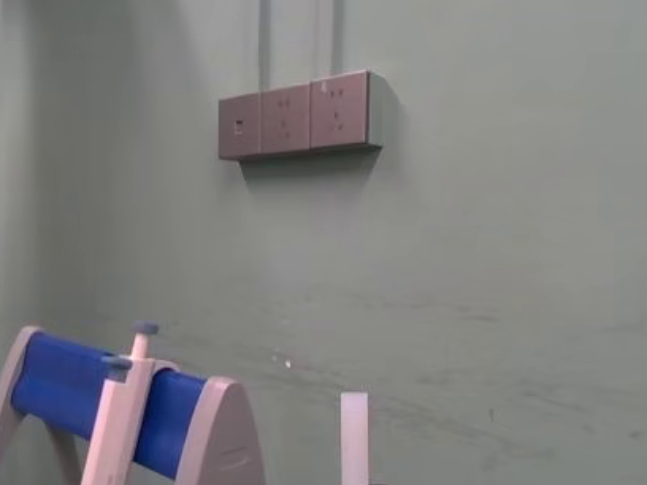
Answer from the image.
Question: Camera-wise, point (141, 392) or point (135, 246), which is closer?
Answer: point (141, 392)

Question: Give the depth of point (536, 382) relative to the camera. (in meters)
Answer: 0.648

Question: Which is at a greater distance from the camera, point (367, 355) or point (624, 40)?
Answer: point (367, 355)

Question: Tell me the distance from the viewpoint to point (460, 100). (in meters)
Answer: 0.714

